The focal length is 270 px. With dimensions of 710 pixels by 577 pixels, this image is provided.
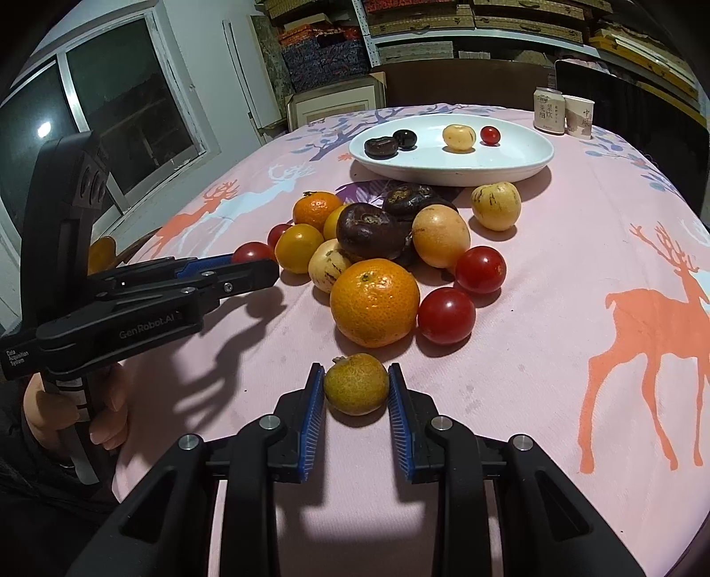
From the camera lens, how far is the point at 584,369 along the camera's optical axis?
0.343 feet

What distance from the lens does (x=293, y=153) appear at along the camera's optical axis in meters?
0.45

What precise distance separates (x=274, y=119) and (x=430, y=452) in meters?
1.85

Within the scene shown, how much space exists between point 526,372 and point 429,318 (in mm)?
59

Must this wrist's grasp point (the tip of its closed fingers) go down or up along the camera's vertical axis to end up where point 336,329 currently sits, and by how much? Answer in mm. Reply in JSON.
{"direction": "up", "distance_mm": 20}

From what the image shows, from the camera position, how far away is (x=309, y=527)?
9.0 centimetres

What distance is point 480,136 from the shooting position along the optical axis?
301mm

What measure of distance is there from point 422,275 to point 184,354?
0.608 ft

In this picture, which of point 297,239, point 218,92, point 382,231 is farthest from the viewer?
point 218,92

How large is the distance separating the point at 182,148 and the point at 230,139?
0.929ft

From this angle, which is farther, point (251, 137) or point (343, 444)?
point (251, 137)

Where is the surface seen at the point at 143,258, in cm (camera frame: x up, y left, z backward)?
(6.5, 31.3, -30.5)

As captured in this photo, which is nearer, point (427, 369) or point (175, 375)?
point (427, 369)

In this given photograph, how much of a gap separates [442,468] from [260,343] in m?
0.14

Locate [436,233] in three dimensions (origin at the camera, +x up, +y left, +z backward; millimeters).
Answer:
(41, -47, -152)

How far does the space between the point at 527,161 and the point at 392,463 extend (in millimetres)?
337

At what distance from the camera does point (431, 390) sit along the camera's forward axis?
12.6cm

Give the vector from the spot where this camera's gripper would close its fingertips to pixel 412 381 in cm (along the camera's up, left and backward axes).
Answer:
(-0.3, -2.7, -0.2)

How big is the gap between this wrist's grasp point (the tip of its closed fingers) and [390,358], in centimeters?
2.3

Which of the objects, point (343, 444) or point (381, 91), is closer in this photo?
point (343, 444)

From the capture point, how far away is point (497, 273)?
139mm

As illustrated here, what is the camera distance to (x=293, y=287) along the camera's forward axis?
0.20 m

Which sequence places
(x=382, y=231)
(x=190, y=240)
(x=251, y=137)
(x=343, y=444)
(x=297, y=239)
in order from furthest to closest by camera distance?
(x=251, y=137) > (x=190, y=240) > (x=297, y=239) > (x=382, y=231) > (x=343, y=444)

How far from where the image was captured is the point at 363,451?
112mm

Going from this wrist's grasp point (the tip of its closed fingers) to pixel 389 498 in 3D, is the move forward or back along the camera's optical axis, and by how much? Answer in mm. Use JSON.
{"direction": "back", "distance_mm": 34}

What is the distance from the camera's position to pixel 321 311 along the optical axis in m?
0.18

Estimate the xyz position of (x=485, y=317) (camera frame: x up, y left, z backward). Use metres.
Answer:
(-0.009, -0.074, -0.145)
